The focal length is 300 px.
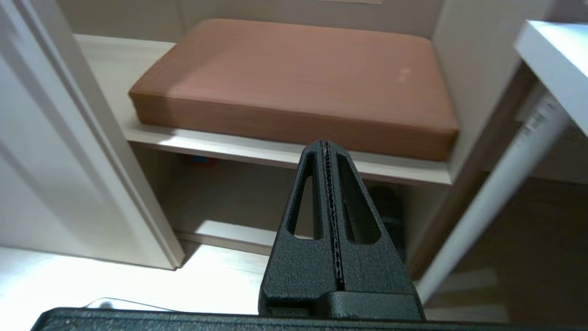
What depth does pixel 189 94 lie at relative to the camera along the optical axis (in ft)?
1.943

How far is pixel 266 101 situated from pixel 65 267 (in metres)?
0.768

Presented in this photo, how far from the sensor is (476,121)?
48.3 cm

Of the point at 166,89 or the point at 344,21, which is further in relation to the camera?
the point at 344,21

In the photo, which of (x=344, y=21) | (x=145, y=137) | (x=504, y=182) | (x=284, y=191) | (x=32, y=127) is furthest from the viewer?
(x=284, y=191)

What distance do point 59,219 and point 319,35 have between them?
81.1 centimetres

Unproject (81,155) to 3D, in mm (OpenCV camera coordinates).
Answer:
(-400, -22, 545)

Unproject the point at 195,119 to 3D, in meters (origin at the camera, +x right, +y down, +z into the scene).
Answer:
(-0.212, -0.100, 0.623)

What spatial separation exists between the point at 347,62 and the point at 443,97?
226 mm

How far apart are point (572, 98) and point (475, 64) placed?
275mm

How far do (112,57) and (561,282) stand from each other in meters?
1.456

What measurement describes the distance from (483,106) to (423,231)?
1.056 ft

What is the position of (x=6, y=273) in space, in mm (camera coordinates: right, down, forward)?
(-809, 295, 817)

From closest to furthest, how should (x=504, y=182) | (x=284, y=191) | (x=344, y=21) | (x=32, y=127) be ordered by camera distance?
(x=504, y=182)
(x=32, y=127)
(x=344, y=21)
(x=284, y=191)

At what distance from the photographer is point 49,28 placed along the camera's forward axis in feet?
1.308

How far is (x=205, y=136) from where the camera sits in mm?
634

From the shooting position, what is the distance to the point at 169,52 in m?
0.706

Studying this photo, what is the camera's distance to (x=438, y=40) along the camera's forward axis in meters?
0.753

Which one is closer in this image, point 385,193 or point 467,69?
point 467,69

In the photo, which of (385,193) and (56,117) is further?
(385,193)

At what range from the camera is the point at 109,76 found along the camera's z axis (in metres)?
0.800

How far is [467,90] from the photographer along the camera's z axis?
535mm

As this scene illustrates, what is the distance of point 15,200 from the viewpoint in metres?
0.696
